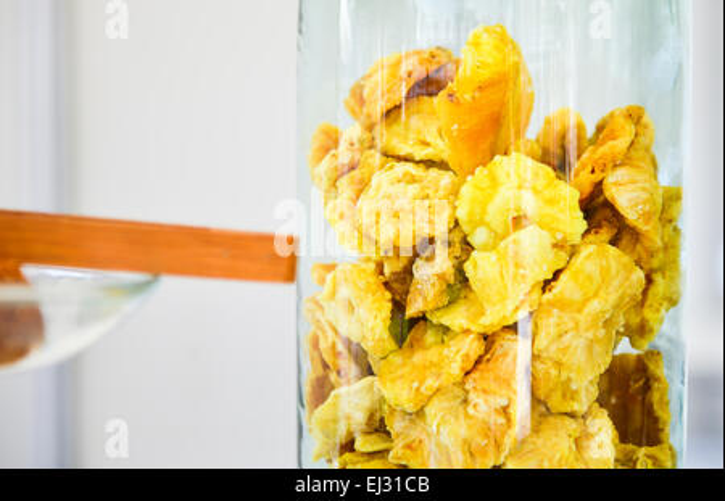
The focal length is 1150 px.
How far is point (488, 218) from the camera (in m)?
0.312
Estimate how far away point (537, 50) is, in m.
0.324
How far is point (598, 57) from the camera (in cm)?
32.9
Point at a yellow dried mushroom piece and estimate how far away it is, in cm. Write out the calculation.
Pixel: (582, 326)
Edges: (550, 408), (613, 247)
Span in the image = √((613 − 550)² + (408 − 247)²) = 173 px
Actual span ≈ 4.7 cm
Depth = focal length × actual span ÷ span in the image = 1150 × 4.7 ÷ 173 = 31.2 cm
